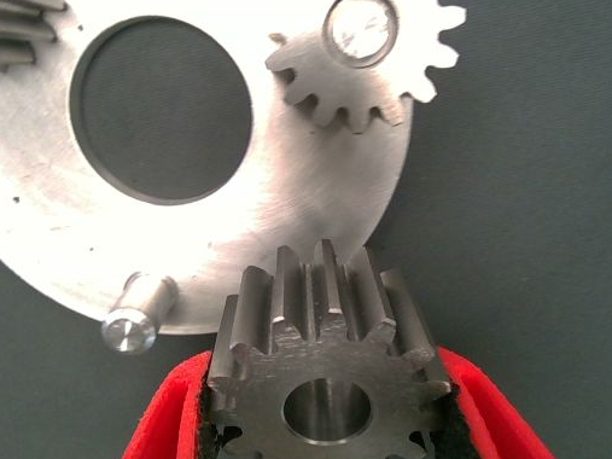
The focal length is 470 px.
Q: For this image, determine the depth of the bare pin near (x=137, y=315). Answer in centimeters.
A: Looks like 11.9 centimeters.
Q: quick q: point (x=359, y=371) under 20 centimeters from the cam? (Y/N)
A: Y.
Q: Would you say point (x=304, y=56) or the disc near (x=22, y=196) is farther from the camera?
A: The disc near (x=22, y=196) lies farther out.
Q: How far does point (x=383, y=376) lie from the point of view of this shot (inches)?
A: Approximately 3.0 inches.
